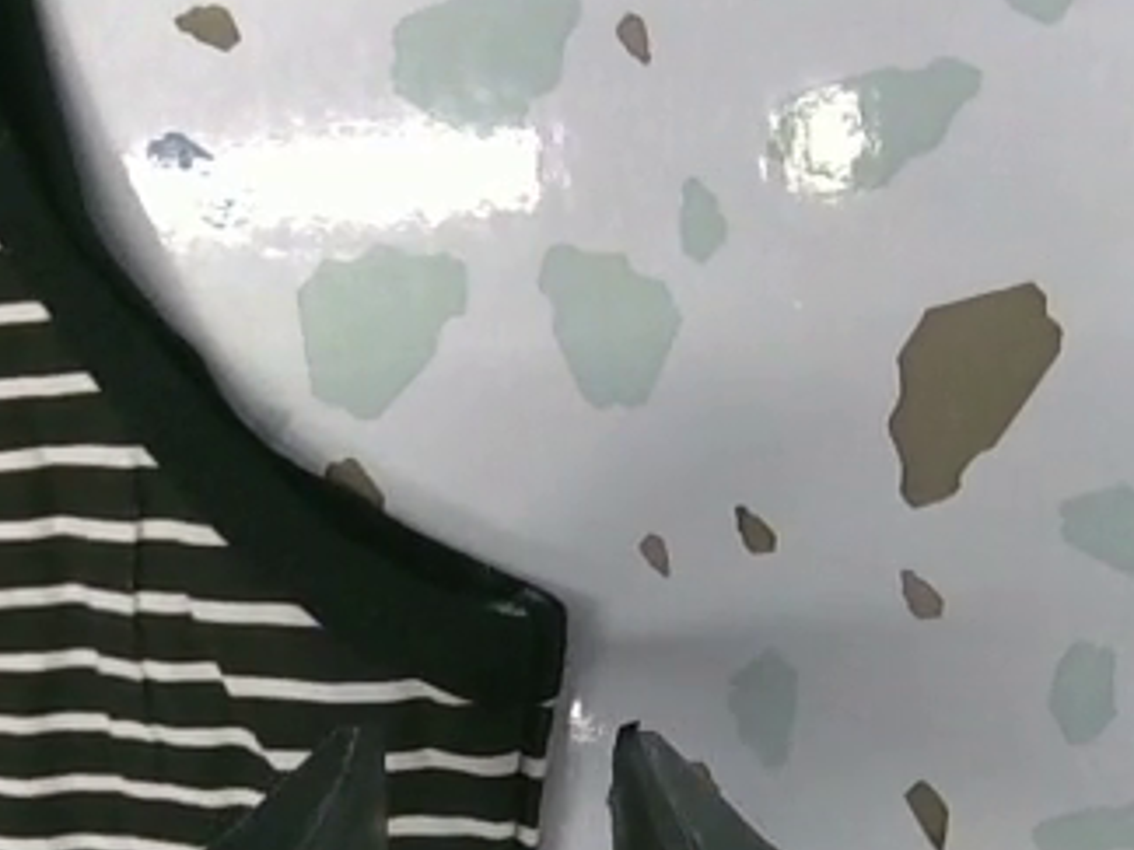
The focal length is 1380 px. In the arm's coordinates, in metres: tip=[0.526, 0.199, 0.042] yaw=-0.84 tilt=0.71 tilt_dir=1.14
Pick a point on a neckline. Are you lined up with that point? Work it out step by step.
Neckline: pixel (435, 617)
Going straight down, the gripper lands at: (549, 704)
Error right in the image: about -0.013 m
Error up in the image: about 0.011 m
Image right, in the arm's axes = (cos(yaw), sin(yaw)) = (cos(-0.84), sin(-0.84)) = (0.667, -0.745)
Image up, in the arm's axes = (-sin(yaw), cos(yaw)) = (0.745, 0.667)
Move = error right * image right + error up * image up = -0.013 * (0.667, -0.745) + 0.011 * (0.745, 0.667) = (0.000, 0.017) m
New position = tip + move = (0.526, 0.199) + (0.000, 0.017) = (0.526, 0.216) m
Distance to move = sqrt(0.000^2 + 0.017^2) = 0.017 m
Lined up (within 0.02 m)? 0.017 < 0.02, so yes
